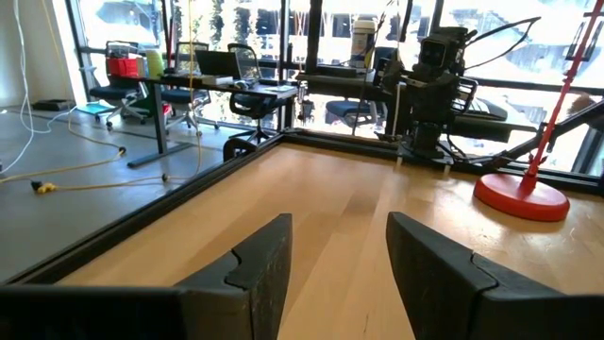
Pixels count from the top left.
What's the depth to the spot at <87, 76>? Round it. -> 423 centimetres or so.
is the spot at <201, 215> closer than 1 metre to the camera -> Yes.
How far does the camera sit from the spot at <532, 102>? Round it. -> It's roughly 269 centimetres from the lens.
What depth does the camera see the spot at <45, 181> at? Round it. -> About 237 centimetres.
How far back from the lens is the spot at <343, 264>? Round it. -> The camera is 38 centimetres from the spot at <343, 264>.
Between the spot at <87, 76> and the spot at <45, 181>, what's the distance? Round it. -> Somewhere around 254 centimetres.
